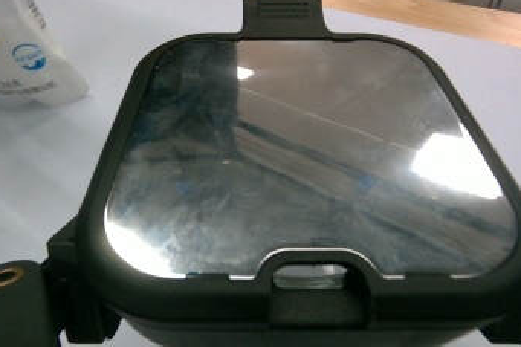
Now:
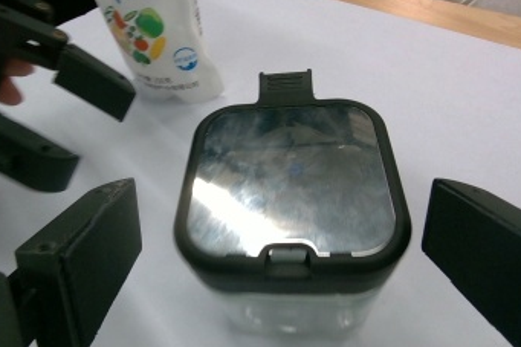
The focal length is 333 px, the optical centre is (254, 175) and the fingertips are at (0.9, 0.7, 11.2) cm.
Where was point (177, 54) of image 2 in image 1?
[17, 52]
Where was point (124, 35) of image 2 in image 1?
out of view
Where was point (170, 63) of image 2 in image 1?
[11, 63]
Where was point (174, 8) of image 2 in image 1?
out of view
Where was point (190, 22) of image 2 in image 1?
[20, 13]
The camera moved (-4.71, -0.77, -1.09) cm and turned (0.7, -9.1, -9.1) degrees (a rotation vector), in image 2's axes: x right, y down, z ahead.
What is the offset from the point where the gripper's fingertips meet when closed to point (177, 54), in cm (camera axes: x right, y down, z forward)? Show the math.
Match in image 1: (17, 52)
Lens distortion: small
Corrected for the turn = (17, 52) rotated by (-0.7, 9.1, 9.1) degrees = (109, 38)
Shift in x = 109 - 177 = -68 px
Pixels from centre = 109 - 254 = -145 px
Depth = (focal length · move right - pixels from centre · move ahead) / shift = (333 · (-4.71) - (-145) · (-1.09)) / (-68) = (-1568.43 - 158.05) / (-68) = -1726.48 / (-68) = 25.4 cm
Right of the camera = (x - centre x) · depth / focal length = (177 - 254) · 25.4 / 333 = -5.9 cm
Down from the camera = (y - centre y) · depth / focal length = (54 - 175) · 25.4 / 333 = -9.2 cm
From the fingertips = (right, down, depth) - fingertips = (-5.9, -9.2, 25.4) - (0.9, 0.7, 11.2) = (-6.8, -9.9, 14.2) cm
Between the fingers? no
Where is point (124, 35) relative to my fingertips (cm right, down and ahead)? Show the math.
Match in image 1: out of view, so can't triangulate
Estimated depth ≈ 24.8 cm
Right of the camera = (x - centre x) · depth / focal length = (124 - 254) · 24.8 / 333 = -9.7 cm
Down from the camera = (y - centre y) · depth / focal length = (35 - 175) · 24.8 / 333 = -10.4 cm
From the fingertips = (right, down, depth) - fingertips = (-9.7, -10.4, 24.8) - (0.9, 0.7, 11.2) = (-10.6, -11.1, 13.6) cm
Between the fingers? no
